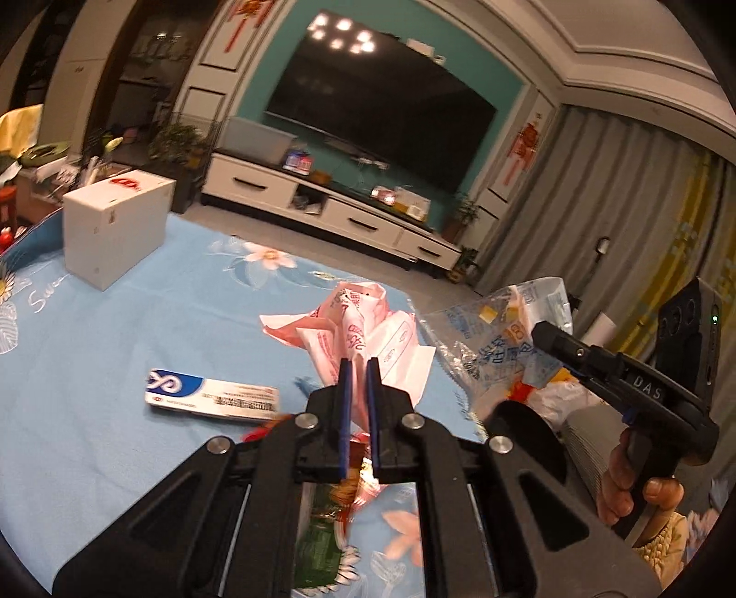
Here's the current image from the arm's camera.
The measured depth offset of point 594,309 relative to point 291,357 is four feet.
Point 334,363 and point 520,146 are ten feet apart.
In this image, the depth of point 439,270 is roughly eight feet.
